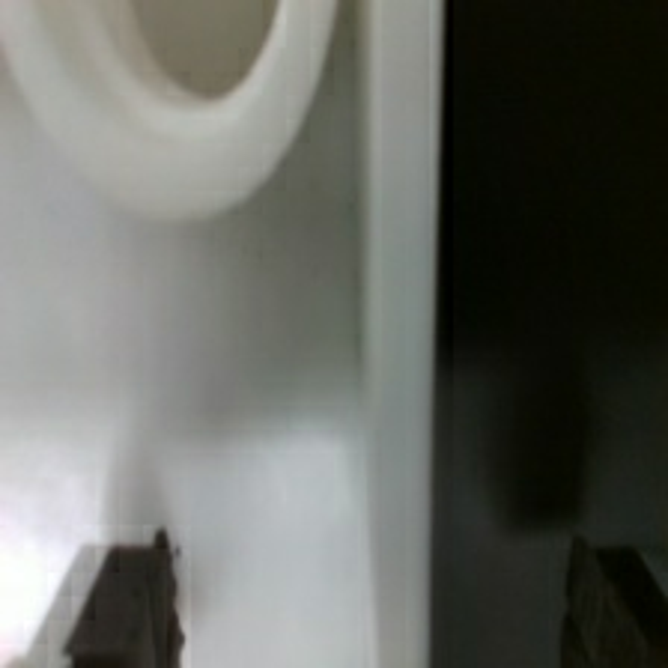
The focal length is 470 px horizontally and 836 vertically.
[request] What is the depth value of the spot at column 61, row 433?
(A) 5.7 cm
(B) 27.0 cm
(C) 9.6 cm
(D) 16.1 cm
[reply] (C)
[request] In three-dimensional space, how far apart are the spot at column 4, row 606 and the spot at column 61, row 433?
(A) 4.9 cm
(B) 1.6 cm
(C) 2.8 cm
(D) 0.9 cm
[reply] (C)
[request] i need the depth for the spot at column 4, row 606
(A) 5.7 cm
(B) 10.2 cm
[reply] (B)
